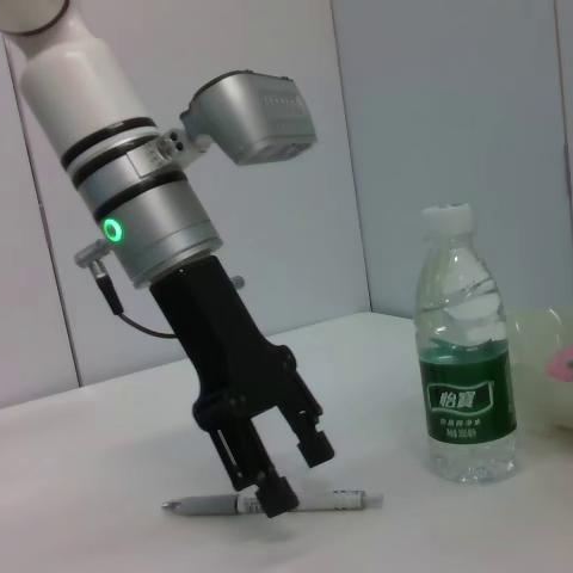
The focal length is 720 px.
Q1. How much length does the bottle have? Use centimetres. Answer in a sentence.
A1. It's about 17.7 cm long.

Q2. Ignore everything else; how wide is the bottle? Use centimetres. Tell me briefly.
A2. 5.7 cm, roughly.

Q3. Estimate the camera's range to the bottle. Use centimetres. Tell me briefly.
A3. Roughly 44.7 cm.

